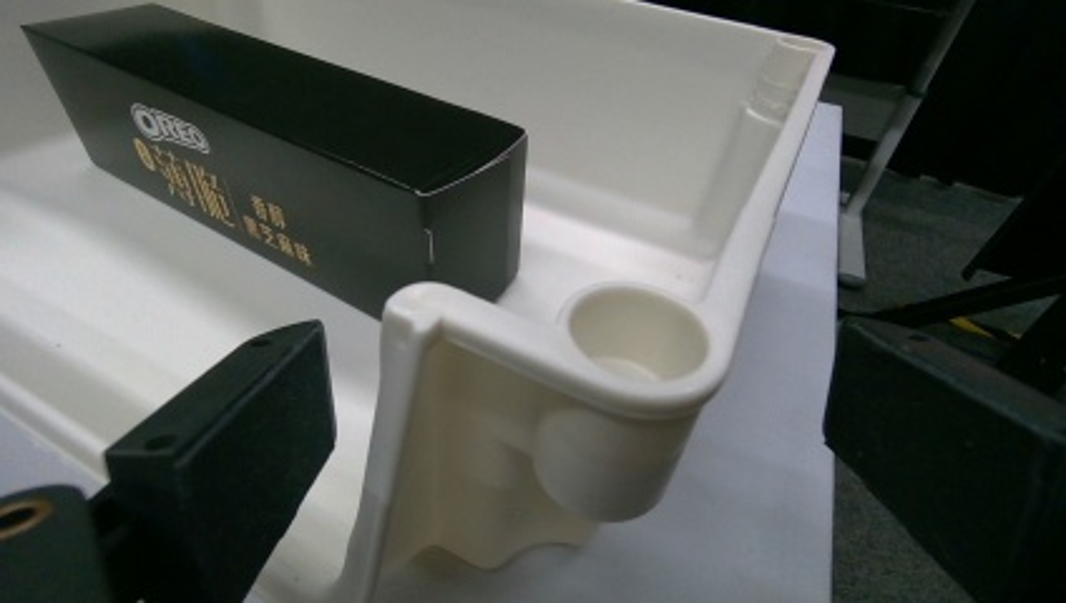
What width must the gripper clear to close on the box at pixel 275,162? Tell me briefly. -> 6.8 cm or so.
